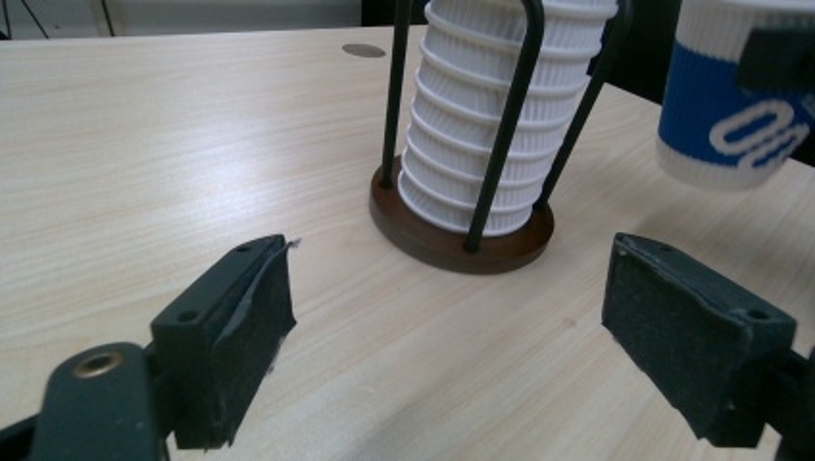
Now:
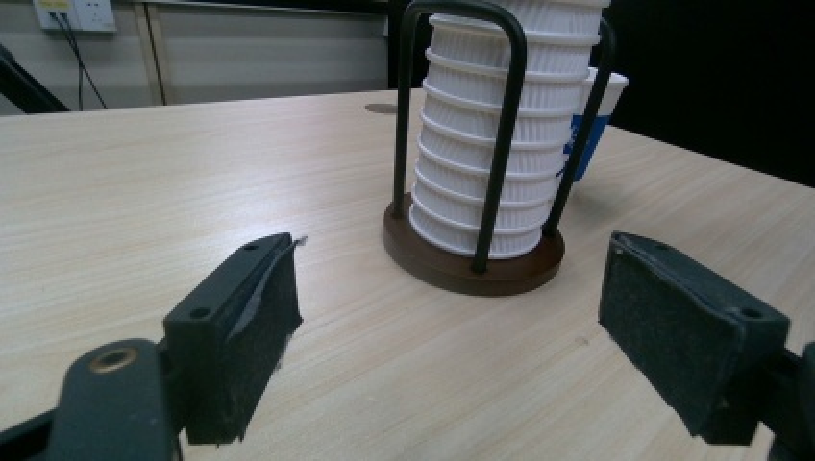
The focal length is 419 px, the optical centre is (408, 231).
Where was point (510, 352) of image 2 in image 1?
[501, 336]
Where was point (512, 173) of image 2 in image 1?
[513, 153]
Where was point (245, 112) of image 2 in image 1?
[210, 49]
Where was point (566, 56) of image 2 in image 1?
[581, 30]
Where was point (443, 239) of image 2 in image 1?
[434, 214]
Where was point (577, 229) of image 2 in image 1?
[565, 198]
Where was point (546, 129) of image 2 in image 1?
[551, 108]
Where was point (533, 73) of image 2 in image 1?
[546, 50]
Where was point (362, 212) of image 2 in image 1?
[346, 176]
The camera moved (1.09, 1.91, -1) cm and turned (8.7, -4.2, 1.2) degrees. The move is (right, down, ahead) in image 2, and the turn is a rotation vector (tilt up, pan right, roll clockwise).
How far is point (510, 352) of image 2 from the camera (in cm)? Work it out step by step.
In image 1: (501, 336)
Lens distortion: small
Without the rotation = (501, 336) rotated by (-8.7, 4.2, -1.2) degrees = (543, 407)
Shift in y = 407 - 352 = 55 px
Pixels from centre = 407 - 231 = 176 px
Depth = (focal length * move down - pixels from centre * move ahead) / shift = (419 * 1.91 - 176 * (-1)) / 55 = (800.29 - (-176)) / 55 = 976.29 / 55 = 17.8 cm
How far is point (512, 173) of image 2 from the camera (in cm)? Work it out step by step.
In image 1: (513, 153)
Lens distortion: small
Without the rotation = (513, 153) rotated by (-8.7, 4.2, -1.2) degrees = (543, 214)
Shift in y = 214 - 173 = 41 px
Pixels from centre = 214 - 231 = -17 px
Depth = (focal length * move down - pixels from centre * move ahead) / shift = (419 * 1.91 - (-17) * (-1)) / 41 = (800.29 - 17) / 41 = 783.29 / 41 = 19.1 cm
